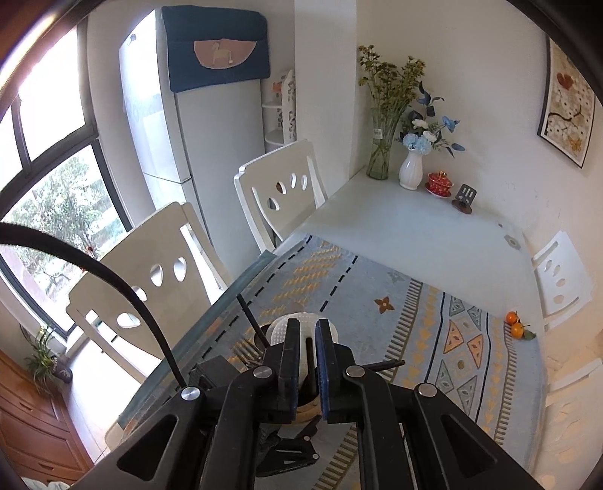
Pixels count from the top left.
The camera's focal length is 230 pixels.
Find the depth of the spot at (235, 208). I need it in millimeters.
1198
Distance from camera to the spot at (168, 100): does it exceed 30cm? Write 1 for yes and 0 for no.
1
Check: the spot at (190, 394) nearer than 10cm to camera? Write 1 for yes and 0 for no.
1
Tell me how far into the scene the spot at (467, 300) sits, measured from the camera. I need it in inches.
17.7
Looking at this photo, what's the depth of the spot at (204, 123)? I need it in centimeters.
78.1
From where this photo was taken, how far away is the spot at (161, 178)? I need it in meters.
0.930
